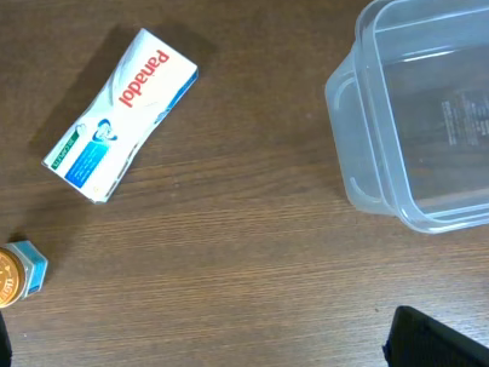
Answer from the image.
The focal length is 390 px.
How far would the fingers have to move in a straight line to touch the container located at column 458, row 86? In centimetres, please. My estimate: 32.2 centimetres.
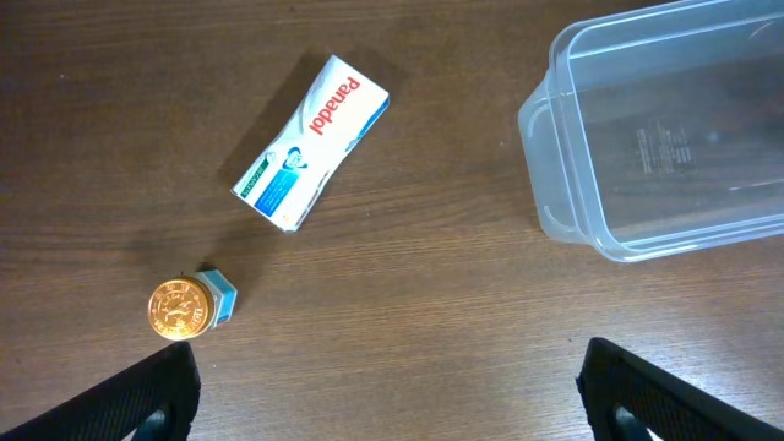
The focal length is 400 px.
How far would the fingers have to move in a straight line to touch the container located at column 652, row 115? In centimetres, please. My estimate: 32.1 centimetres.
